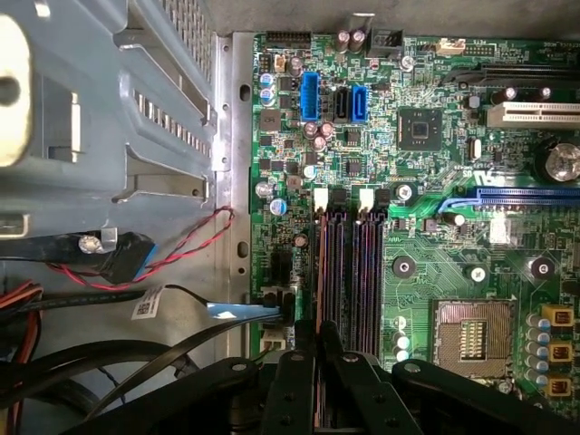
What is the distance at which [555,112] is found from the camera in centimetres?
17.0

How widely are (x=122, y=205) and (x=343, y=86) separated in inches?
5.30

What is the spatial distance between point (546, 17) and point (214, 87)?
0.16 meters

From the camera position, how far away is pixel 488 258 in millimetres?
187

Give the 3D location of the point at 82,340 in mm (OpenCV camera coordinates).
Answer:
(-115, 66, 196)

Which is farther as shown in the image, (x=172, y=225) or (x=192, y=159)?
(x=172, y=225)

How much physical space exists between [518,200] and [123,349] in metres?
0.20

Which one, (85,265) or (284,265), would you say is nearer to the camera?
(85,265)

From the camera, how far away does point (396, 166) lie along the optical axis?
0.18 metres

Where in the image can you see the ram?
[323, 263]

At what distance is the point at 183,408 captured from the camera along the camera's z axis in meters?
0.08

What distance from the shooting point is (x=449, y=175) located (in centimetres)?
18.5

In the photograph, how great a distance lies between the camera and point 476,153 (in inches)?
7.17

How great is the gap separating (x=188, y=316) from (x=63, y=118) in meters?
0.16

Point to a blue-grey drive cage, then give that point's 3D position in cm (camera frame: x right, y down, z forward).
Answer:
[137, 109], at (-3.8, -2.8, 8.8)

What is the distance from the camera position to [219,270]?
0.20 metres

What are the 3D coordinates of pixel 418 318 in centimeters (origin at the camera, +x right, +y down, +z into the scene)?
(6.7, 5.1, 18.7)

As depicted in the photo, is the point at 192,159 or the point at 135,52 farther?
the point at 192,159

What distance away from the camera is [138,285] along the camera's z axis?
19.6 centimetres
